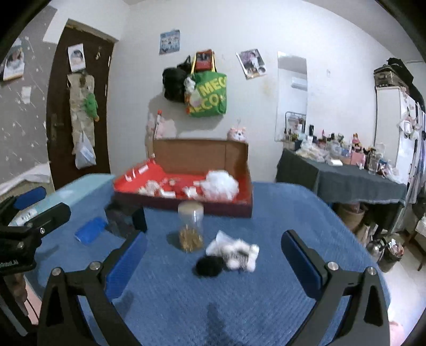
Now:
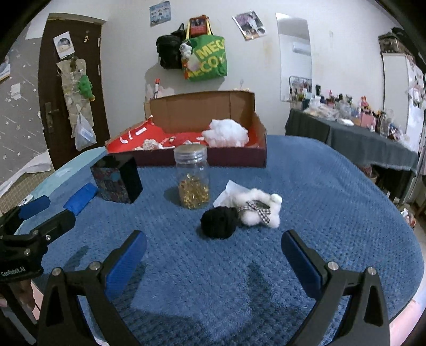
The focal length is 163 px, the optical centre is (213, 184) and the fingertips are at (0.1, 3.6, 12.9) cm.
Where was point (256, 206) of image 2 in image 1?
[238, 254]
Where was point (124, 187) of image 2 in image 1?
[133, 229]
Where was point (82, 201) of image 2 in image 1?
[92, 233]
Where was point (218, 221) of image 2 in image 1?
[208, 265]
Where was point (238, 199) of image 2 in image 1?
[225, 249]
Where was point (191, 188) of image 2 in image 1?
[189, 237]
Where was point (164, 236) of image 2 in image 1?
[166, 271]
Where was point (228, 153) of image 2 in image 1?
[220, 206]
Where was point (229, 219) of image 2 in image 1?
[217, 264]
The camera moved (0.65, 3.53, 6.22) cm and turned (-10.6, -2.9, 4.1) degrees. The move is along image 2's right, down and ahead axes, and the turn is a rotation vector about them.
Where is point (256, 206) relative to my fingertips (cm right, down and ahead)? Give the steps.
Match in image 1: (238, 254)
Lens distortion: too large to triangulate
Depth by eye ≈ 18.1 cm
Right of the camera = (x − centre x) × depth ÷ focal length = (256 − 213) × 18.1 ÷ 163 = 4.8 cm
Down from the camera = (y − centre y) × depth ÷ focal length = (206 − 184) × 18.1 ÷ 163 = 2.4 cm
Offset = (right, down, depth) − fingertips = (4.8, 2.4, 18.1) − (0.1, 3.6, 12.9) = (4.7, -1.2, 5.2) cm
Between the fingers? no
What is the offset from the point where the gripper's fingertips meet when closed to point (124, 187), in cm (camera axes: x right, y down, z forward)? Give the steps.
Match in image 1: (133, 229)
Lens distortion: large, but it mostly cancels out here
Without the rotation = (133, 229) rotated by (10.6, 2.9, -4.1) degrees = (148, 202)
Parallax in x = 148 − 124 = 24 px
Pixels from centre = 148 − 213 = -65 px
Depth = (focal length × move right − pixels from centre × move ahead) ÷ parallax = (163 × 0.65 − (-65) × 6.22) ÷ 24 = (105.95 − (-404.3)) ÷ 24 = 510.25 ÷ 24 = 21.3 cm
Right of the camera ≈ -13.1 cm
Down from the camera ≈ 0.4 cm
Offset = (right, down, depth) − fingertips = (-13.1, 0.4, 21.3) − (0.1, 3.6, 12.9) = (-13.2, -3.2, 8.4) cm
Between the fingers? no
